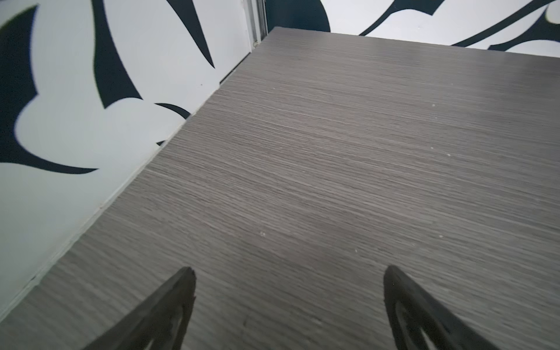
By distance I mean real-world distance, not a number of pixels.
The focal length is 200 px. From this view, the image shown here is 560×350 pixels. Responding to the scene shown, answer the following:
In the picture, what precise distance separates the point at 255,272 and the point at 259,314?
2.4cm

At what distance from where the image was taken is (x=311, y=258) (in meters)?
0.145

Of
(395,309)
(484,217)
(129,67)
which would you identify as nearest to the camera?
(395,309)

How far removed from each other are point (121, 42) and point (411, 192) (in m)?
0.329

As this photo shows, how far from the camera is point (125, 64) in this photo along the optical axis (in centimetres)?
22.2

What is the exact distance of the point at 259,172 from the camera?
0.196 meters

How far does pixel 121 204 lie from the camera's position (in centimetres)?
18.9

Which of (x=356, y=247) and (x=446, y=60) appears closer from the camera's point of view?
(x=356, y=247)

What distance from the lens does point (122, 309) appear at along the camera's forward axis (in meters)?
0.132

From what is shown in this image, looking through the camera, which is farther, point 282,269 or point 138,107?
point 138,107

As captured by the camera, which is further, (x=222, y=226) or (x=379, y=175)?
(x=379, y=175)

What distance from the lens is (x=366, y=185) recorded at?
0.588 feet

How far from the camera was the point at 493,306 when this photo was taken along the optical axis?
12.3 centimetres

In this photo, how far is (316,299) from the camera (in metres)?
0.130

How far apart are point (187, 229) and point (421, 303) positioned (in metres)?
0.160

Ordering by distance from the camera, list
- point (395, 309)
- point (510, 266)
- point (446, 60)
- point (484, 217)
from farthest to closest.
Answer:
point (446, 60) → point (484, 217) → point (510, 266) → point (395, 309)

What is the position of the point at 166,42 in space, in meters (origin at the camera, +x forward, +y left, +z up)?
(0.261, 0.154, 0.160)

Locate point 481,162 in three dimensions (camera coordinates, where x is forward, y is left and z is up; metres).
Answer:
(0.187, -0.191, 0.008)

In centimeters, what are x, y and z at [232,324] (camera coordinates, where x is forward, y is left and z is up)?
(12.4, 3.1, -9.1)

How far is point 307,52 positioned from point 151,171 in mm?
312

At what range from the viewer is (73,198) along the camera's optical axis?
0.205 m

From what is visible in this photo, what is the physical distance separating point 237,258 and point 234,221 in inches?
1.14

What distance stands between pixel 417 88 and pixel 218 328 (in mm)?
334
